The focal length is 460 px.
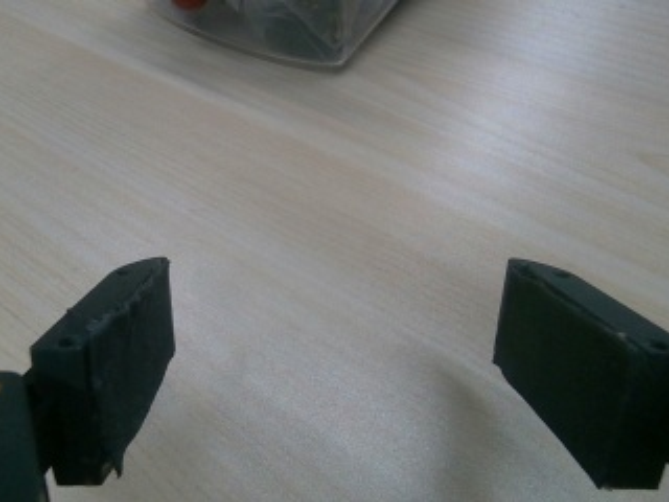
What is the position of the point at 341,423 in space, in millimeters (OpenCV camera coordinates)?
(2, 41, 110)

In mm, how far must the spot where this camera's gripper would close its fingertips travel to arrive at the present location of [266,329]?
25

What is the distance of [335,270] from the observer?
13.6cm

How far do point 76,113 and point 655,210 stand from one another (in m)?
0.213

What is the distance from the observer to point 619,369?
0.068 metres

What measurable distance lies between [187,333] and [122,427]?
0.176ft

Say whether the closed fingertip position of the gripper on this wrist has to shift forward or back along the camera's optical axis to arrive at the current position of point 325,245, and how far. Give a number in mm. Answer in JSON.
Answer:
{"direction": "forward", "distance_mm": 29}

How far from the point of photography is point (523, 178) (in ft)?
0.540

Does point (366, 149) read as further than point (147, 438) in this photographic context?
Yes

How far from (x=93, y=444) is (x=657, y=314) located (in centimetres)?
14.5

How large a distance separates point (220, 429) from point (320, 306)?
42mm

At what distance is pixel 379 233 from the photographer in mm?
145

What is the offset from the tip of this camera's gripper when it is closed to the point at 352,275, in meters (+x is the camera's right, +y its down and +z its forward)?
(0.007, 0.001, 0.023)

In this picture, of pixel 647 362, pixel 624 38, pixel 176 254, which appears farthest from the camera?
pixel 624 38

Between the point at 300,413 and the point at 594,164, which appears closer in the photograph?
the point at 300,413

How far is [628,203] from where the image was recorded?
16.0 centimetres

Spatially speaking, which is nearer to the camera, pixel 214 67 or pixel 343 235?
pixel 343 235

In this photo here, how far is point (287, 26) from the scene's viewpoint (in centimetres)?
17.9

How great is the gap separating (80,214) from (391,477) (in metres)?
0.121

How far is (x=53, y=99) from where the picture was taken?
0.177 metres

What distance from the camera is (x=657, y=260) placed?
0.146 metres

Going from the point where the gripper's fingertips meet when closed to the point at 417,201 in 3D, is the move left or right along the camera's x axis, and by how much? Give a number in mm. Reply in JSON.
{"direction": "right", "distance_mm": 29}

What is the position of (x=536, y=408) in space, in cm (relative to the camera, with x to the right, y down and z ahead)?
(3.6, 2.9, 8.6)

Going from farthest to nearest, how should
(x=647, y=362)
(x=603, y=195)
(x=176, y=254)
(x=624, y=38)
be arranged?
(x=624, y=38) > (x=603, y=195) > (x=176, y=254) > (x=647, y=362)

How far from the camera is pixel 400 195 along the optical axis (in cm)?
15.6

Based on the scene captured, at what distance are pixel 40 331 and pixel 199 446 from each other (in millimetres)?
55

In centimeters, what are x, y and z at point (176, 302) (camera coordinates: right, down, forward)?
(-4.5, 1.5, 12.6)
